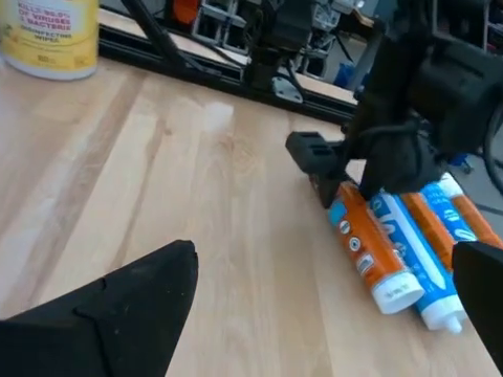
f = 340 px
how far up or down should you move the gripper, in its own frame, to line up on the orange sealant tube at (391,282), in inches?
5.9 inches down

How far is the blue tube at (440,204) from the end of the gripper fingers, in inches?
16.5 inches

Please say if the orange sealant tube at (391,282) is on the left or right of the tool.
right

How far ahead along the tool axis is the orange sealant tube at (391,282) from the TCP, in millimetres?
192 millimetres

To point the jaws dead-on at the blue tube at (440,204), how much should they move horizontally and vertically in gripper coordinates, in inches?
7.8 inches right and 5.1 inches down

